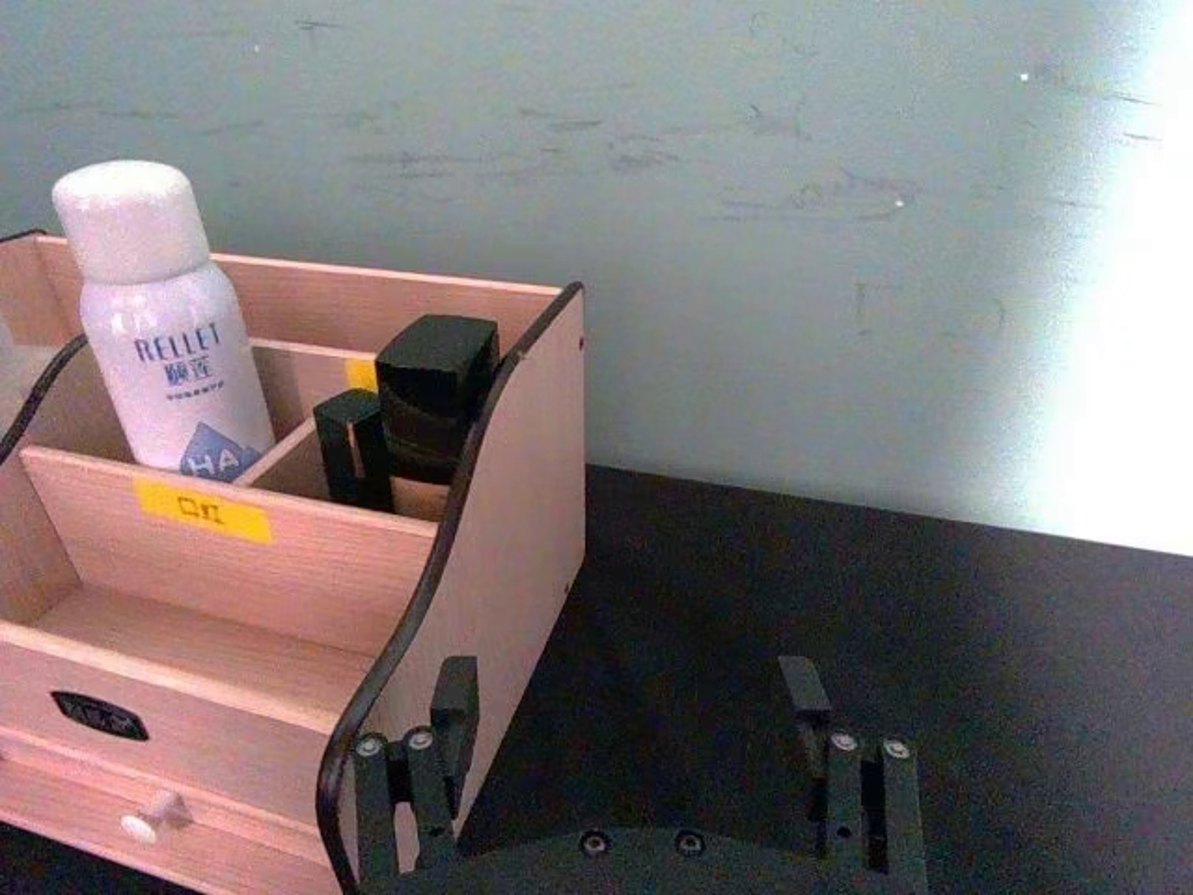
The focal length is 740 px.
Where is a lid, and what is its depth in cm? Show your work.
Pixel: (131, 219)
Endpoints: (112, 161), (147, 281)
Apparent size = sqrt((147 - 112)^2 + (281 - 161)^2) = 125 px
Physical size ≈ 3.5 cm
Distance = focal length * physical size / apparent size = 740 * 3.5 / 125 = 20.7 cm
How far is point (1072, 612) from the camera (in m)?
0.32
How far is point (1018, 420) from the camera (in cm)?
35.8
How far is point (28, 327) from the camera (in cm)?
35.1
